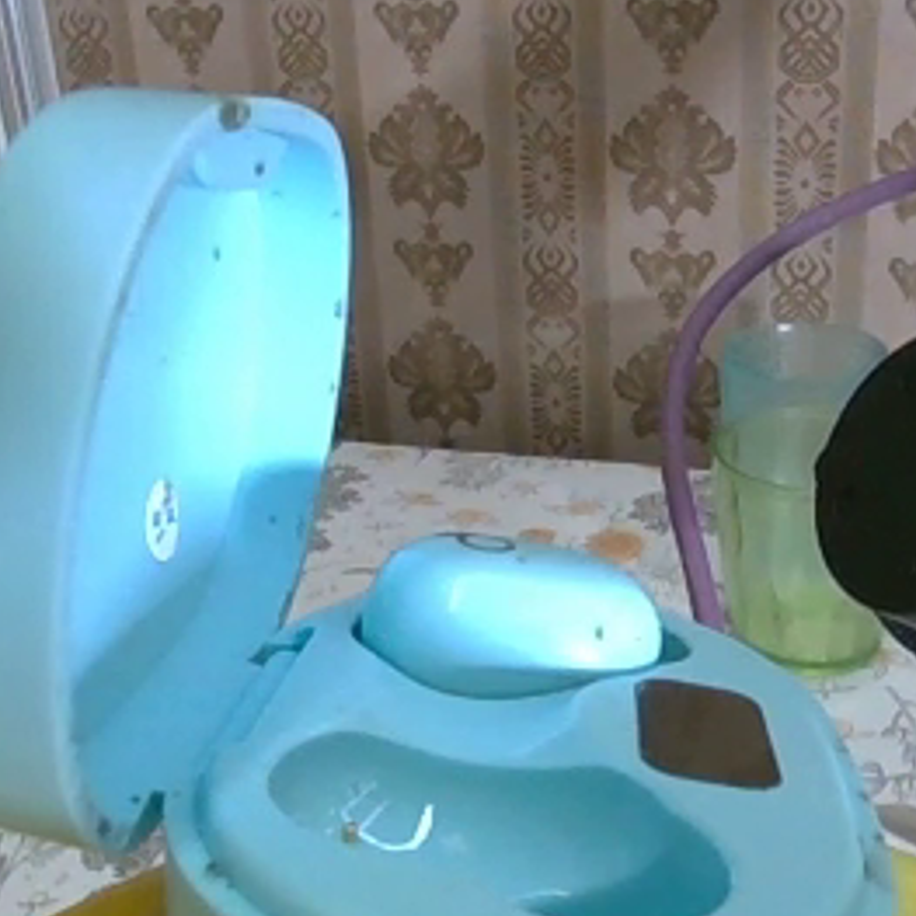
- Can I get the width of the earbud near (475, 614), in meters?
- 0.010 m
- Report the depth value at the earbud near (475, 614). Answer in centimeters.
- 8.9 cm
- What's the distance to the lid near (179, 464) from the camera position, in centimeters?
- 8.5 cm
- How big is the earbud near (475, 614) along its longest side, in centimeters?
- 2.0 cm
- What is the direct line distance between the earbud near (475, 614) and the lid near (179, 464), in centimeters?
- 2.1 cm
